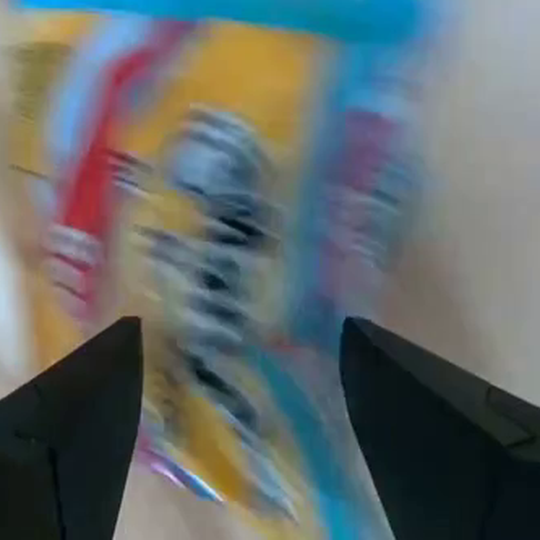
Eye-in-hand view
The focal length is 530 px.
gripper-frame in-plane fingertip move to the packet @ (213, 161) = 1 cm to the left and 4 cm up
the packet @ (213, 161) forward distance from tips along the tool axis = 1 cm
